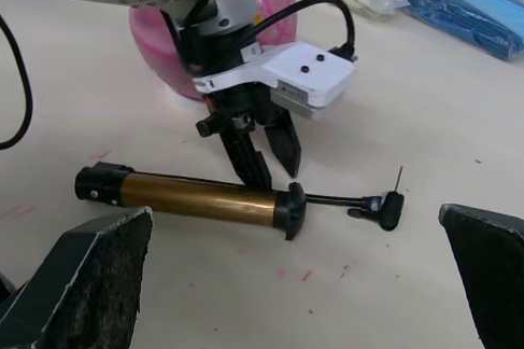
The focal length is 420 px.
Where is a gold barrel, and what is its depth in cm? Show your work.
Position in the image: (171, 195)
Endpoints: (120, 188), (274, 208)
Apparent span = sqrt((274 - 120)^2 + (208 - 188)^2) = 155 px
Actual span ≈ 12.4 cm
Distance = focal length * actual span / apparent span = 420 * 12.4 / 155 = 33.6 cm
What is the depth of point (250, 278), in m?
0.307
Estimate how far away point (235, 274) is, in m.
0.309
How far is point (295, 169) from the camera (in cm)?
37.6
